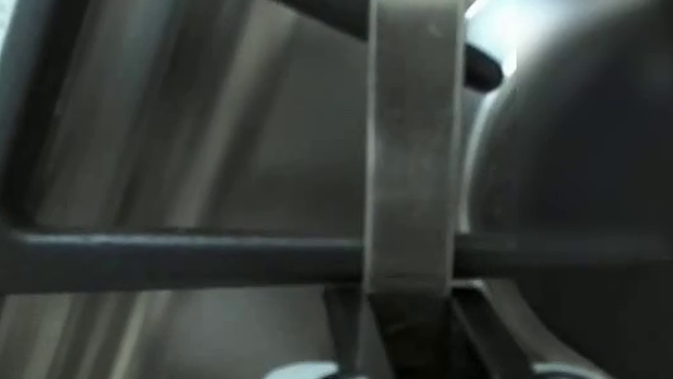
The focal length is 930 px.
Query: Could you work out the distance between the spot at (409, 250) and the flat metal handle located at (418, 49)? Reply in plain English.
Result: I get 1.3 inches.
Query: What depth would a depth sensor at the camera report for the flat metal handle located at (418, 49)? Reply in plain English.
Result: Its depth is about 5.7 inches.
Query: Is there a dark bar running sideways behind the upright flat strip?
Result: Yes, a dark bar runs sideways behind the strip.
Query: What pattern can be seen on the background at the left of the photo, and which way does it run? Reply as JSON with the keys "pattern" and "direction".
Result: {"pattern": "blurry light and dark streaks", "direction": "diagonal"}
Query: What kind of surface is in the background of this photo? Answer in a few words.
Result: Shiny metal, like a stovetop
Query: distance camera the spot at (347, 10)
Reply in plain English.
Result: Roughly 6.5 inches.
